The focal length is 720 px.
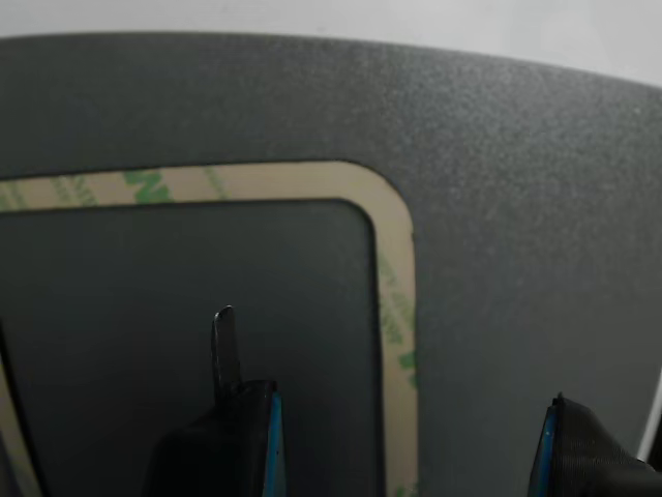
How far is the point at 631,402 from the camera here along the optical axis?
231mm

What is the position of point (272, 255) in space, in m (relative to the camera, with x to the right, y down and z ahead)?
(-0.022, -0.003, 0.222)

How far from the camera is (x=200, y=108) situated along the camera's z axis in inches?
8.21

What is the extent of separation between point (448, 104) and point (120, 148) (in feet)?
0.335

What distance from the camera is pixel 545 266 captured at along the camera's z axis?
219 mm

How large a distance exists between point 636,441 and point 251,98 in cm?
18.0

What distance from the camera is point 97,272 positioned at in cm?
22.5

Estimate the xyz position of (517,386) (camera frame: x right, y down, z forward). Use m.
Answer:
(0.059, 0.041, 0.231)

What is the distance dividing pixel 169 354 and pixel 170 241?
4.0cm

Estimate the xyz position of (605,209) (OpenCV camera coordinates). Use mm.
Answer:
(83, -18, 212)

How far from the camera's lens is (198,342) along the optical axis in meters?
0.231

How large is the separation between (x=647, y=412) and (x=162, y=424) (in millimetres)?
175

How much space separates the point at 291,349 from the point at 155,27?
0.112m

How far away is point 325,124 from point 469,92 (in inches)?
1.73

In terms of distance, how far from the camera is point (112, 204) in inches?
8.55

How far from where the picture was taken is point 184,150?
0.213 metres

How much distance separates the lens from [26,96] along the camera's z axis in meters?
0.208

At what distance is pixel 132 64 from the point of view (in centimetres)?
20.5
